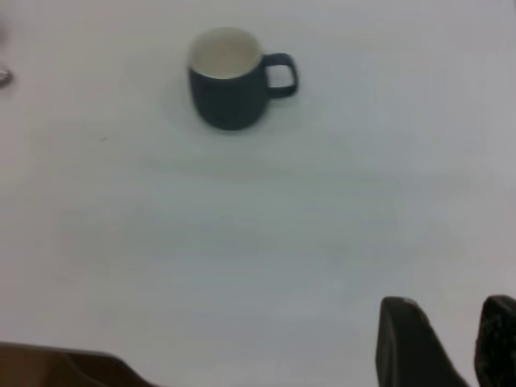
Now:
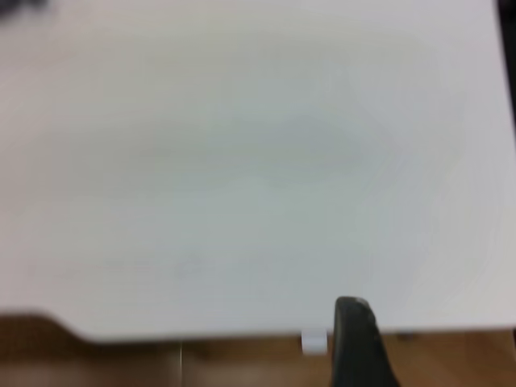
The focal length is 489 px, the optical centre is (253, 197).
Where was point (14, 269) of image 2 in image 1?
[90, 311]
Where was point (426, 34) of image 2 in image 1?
[492, 132]
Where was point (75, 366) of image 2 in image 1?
out of view
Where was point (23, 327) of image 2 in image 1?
[90, 367]
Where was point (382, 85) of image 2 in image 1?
[448, 174]
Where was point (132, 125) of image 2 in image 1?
[212, 191]
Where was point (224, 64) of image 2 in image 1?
[299, 144]
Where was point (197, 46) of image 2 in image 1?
[276, 127]
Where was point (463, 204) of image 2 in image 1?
out of view
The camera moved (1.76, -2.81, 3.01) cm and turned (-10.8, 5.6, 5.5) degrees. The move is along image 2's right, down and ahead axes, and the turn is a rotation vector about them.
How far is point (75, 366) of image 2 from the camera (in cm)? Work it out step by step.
Same point in image 1: out of view, so can't triangulate
Depth by eye ≈ 43.6 cm
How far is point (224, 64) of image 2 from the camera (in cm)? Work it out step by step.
Same point in image 1: (299, 144)
Lens distortion: small
Corrected for the turn = (299, 144) rotated by (10.8, -5.6, -5.5) degrees = (242, 46)
Parallax in x = 242 − 224 = 18 px
Pixels from centre = 242 − 253 = -11 px
Depth = (focal length × move right − pixels from centre × move ahead) / parallax = (489 × 1.76 − (-11) × 3.01) / 18 = (860.64 − (-33.11)) / 18 = 893.75 / 18 = 49.7 cm
